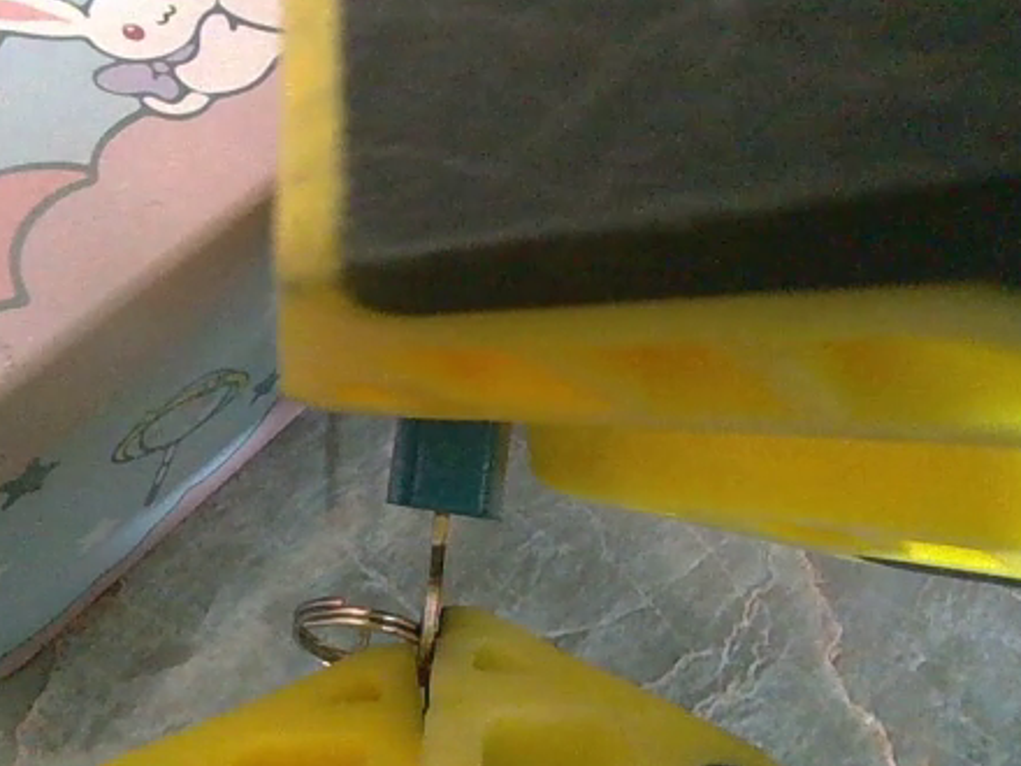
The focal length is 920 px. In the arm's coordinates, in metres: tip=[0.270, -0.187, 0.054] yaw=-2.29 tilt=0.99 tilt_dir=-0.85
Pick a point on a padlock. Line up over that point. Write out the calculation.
Padlock: at (449, 463)
Where the gripper would land: (425, 667)
Offset right in the picture ≈ -0.002 m
Offset up in the picture ≈ 0.014 m
Picture right, in the arm's axes = (cos(yaw), sin(yaw)) = (cos(-2.29), sin(-2.29)) = (-0.659, -0.752)
Picture up, in the arm's axes = (-sin(yaw), cos(yaw)) = (0.752, -0.659)
Move = offset right × picture right + offset up × picture up = -0.002 × (-0.659, -0.752) + 0.014 × (0.752, -0.659) = (0.012, -0.008) m
Goal = tip + move = (0.270, -0.187) + (0.012, -0.008) = (0.282, -0.195) m
Length of the move = √(0.012² + (-0.008)²) = 0.014 m
Lined up already (within 0.02 m)? 0.014 < 0.02, so yes
